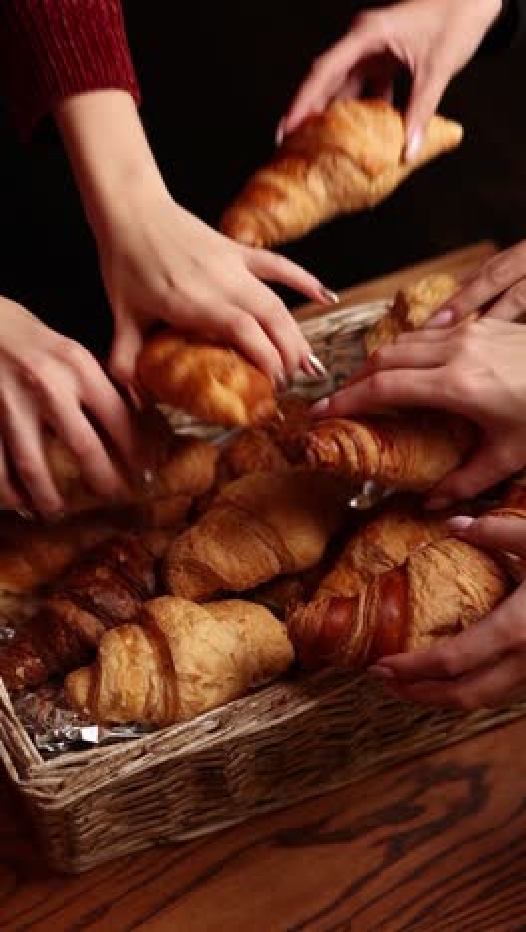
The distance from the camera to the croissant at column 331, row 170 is 89.4cm.
